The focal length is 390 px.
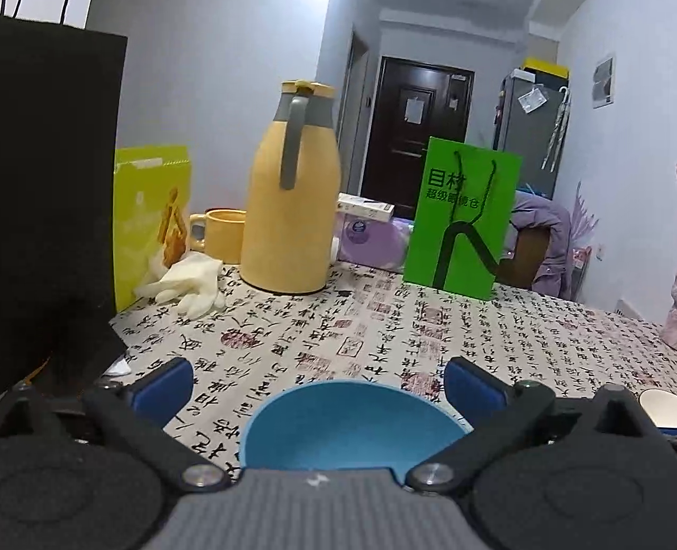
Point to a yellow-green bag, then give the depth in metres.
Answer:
[148, 219], 0.483 metres

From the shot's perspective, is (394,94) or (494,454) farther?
(394,94)

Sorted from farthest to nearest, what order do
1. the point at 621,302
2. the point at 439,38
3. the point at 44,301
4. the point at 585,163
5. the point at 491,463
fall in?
the point at 439,38
the point at 585,163
the point at 621,302
the point at 44,301
the point at 491,463

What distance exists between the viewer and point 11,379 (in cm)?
26.9

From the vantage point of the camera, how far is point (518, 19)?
3.398 m

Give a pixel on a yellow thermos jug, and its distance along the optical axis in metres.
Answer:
(290, 198), 0.552 metres

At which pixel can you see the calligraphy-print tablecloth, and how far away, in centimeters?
(374, 330), 53.9 centimeters

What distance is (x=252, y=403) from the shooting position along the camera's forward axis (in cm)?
35.0

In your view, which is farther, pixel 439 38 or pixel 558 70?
pixel 439 38

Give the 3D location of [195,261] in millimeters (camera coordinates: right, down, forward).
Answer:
(-215, -20, 568)

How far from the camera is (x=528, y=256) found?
1.315 metres

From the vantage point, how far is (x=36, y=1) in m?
1.415

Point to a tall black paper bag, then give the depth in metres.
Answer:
[6,208], 0.236 metres

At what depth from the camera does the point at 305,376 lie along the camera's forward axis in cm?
40.8

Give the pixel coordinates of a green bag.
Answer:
(461, 219)

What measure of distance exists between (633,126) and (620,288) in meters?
0.879

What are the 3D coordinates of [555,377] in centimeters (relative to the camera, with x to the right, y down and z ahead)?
(30.3, 14.4, 47.6)

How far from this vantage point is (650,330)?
0.703 metres

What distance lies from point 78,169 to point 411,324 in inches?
18.84

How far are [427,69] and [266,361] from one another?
5.083m

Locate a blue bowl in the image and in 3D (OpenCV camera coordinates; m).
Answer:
(353, 427), at (0.012, 0.117, 0.286)

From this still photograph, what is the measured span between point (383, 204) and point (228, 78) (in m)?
2.713

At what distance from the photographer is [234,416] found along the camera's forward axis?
12.95 inches
